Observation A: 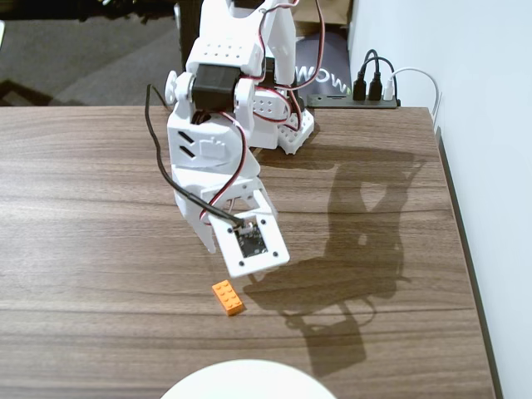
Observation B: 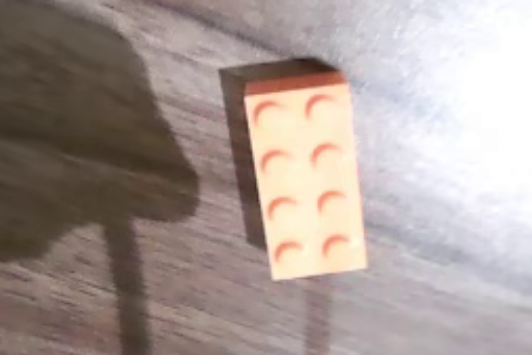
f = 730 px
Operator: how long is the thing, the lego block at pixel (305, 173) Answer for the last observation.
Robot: approximately 1.4 inches
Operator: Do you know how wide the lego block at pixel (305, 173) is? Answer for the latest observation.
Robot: approximately 0.7 inches
